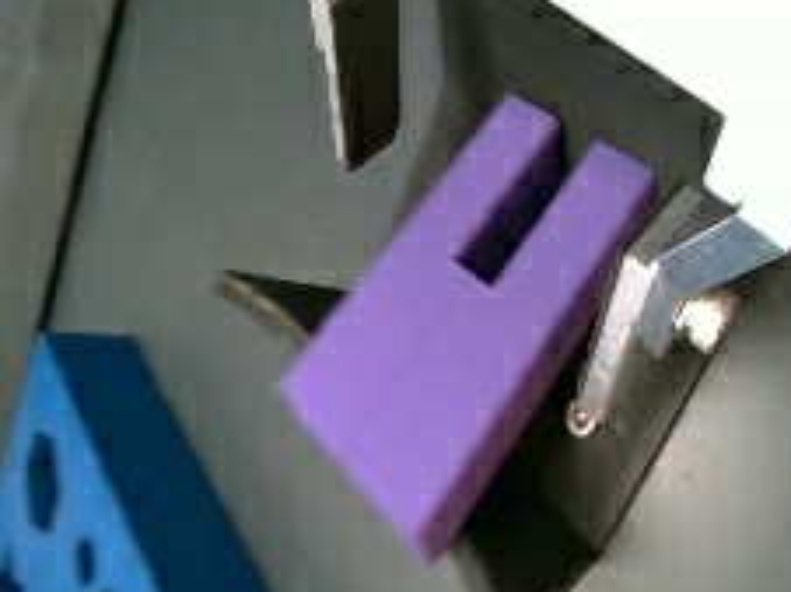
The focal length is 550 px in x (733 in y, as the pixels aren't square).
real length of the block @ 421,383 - 4.0 inches
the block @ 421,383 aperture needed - 2.2 inches
